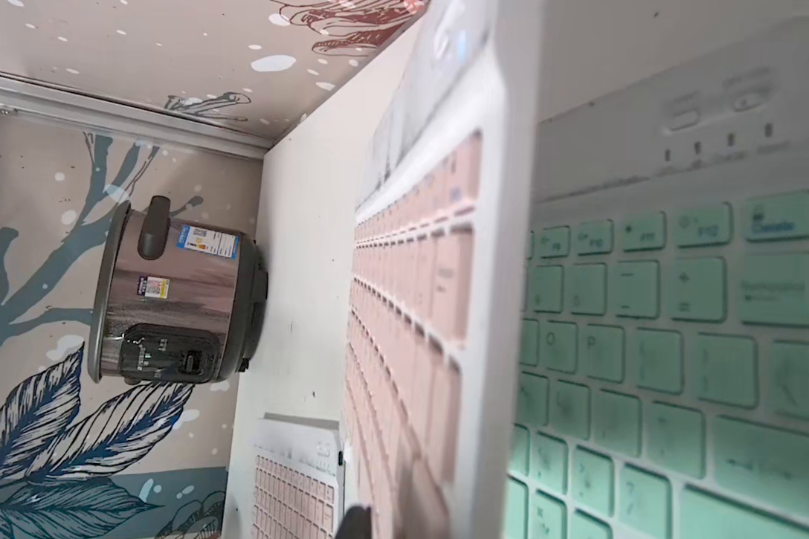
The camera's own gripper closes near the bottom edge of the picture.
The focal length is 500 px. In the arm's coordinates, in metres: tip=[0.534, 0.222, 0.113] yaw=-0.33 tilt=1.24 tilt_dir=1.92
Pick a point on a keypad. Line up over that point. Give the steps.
Keypad: pixel (672, 403)
Where the gripper would land: (652, 513)
Error right in the image: about 0.012 m
Error up in the image: about 0.024 m
Image right, in the arm's axes = (cos(yaw), sin(yaw)) = (cos(-0.33), sin(-0.33)) = (0.946, -0.324)
Image up, in the arm's axes = (-sin(yaw), cos(yaw)) = (0.324, 0.946)
Move = error right * image right + error up * image up = 0.012 * (0.946, -0.324) + 0.024 * (0.324, 0.946) = (0.019, 0.019) m
Goal = tip + move = (0.534, 0.222) + (0.019, 0.019) = (0.553, 0.241) m
Length of the move = sqrt(0.019^2 + 0.019^2) = 0.027 m
Already lined up (within 0.02 m)? 0.027 >= 0.02, so no
